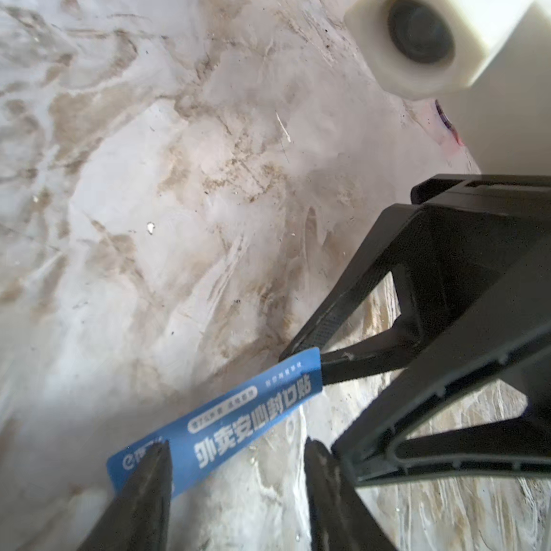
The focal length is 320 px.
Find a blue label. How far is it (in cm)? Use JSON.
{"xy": [214, 432], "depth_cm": 10.2}
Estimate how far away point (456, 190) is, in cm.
12.6
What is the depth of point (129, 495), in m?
0.072
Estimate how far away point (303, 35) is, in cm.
23.5
